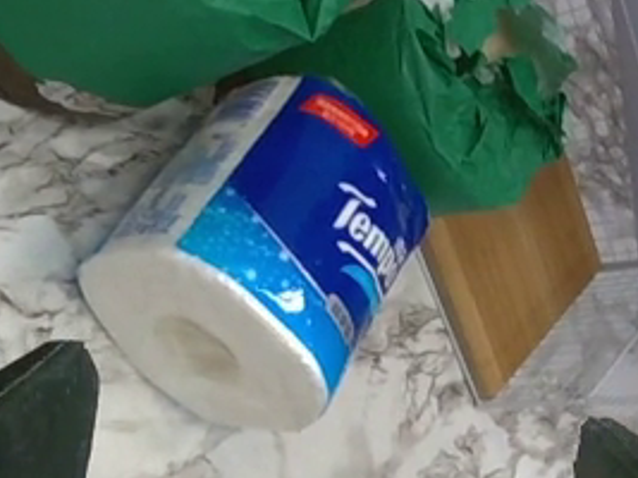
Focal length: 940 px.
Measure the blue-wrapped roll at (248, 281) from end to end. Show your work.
Actual size ≈ 14.7 cm
Endpoints: (160, 389), (378, 126)
Size in the image = √((378 − 160)² + (389 − 126)²) = 342 px
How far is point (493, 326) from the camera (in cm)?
60.5
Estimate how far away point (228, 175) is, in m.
0.356
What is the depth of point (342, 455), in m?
0.510
